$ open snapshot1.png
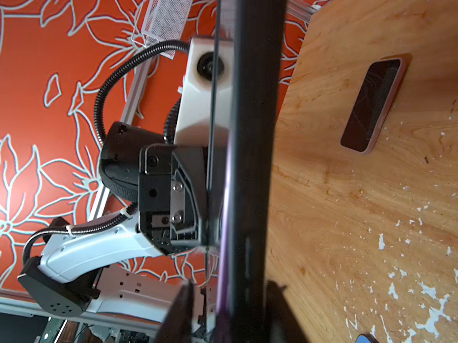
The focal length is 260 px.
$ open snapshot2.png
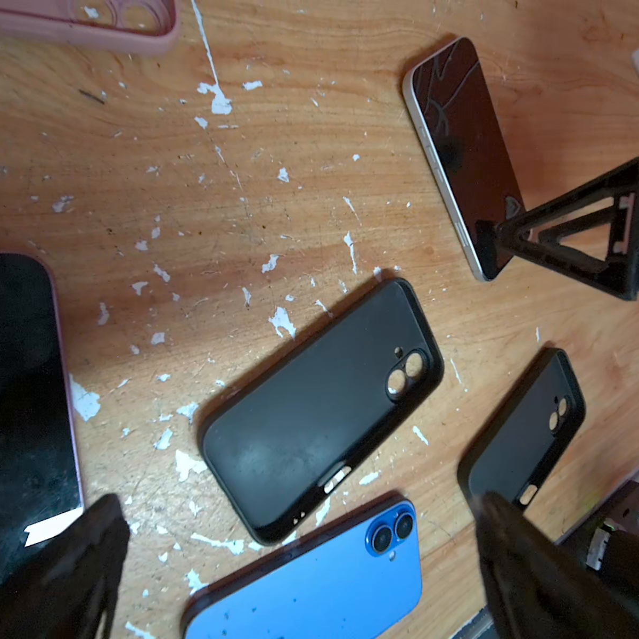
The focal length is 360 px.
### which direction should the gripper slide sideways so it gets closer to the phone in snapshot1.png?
right

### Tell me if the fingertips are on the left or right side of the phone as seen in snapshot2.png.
left

